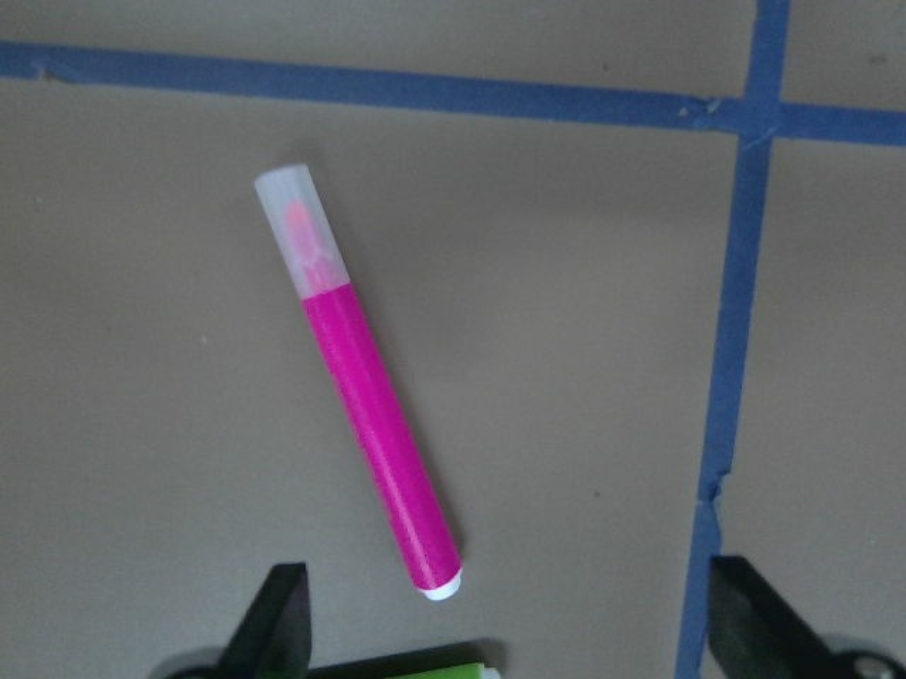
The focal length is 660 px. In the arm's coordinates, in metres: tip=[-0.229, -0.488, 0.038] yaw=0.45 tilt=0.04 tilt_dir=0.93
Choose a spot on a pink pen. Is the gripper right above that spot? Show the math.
Pink pen: at (288, 194)
Spot straight below the gripper: (489, 511)
Offset right in the image ≈ -0.055 m
Offset up in the image ≈ 0.097 m
Image right, in the arm's axes = (cos(yaw), sin(yaw)) = (cos(0.45), sin(0.45)) = (0.900, 0.435)
Image up, in the arm's axes = (-sin(yaw), cos(yaw)) = (-0.435, 0.900)
Move = offset right × image right + offset up × image up = -0.055 × (0.900, 0.435) + 0.097 × (-0.435, 0.900) = (-0.092, 0.063) m
New position = tip + move = (-0.229, -0.488) + (-0.092, 0.063) = (-0.321, -0.425) m
Length of the move = √((-0.092)² + 0.063²) = 0.112 m
Lined up (within 0.02 m)? 0.112 ≥ 0.02, so no
